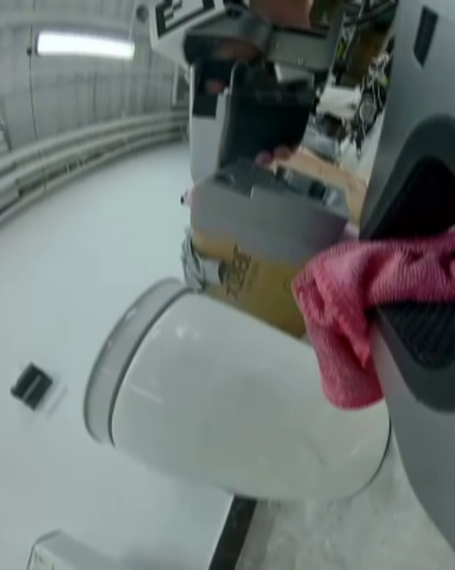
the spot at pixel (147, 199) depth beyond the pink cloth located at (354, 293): 178.2 cm.
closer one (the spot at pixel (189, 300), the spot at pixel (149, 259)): The spot at pixel (189, 300).
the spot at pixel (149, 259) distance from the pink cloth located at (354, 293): 143.9 cm.
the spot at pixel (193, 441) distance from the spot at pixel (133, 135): 323.3 cm.
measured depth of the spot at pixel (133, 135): 233.3 cm.
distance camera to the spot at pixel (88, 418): 24.1 cm.
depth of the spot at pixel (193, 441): 22.7 cm.
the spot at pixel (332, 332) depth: 7.6 cm.
